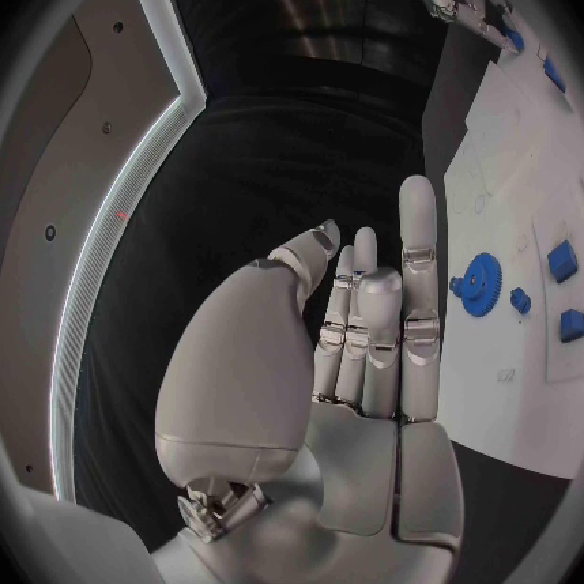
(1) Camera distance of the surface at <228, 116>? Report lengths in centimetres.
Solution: 102.0 centimetres
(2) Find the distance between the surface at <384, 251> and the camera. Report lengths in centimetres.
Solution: 59.4 centimetres
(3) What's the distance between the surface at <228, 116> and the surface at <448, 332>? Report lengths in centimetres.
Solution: 146.6 centimetres
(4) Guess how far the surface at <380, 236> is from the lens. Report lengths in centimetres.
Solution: 61.3 centimetres
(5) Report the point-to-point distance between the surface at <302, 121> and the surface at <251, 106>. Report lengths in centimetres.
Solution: 44.3 centimetres
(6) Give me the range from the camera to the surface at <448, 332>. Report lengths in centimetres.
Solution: 21.0 centimetres
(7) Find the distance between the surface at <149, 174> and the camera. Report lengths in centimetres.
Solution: 102.5 centimetres
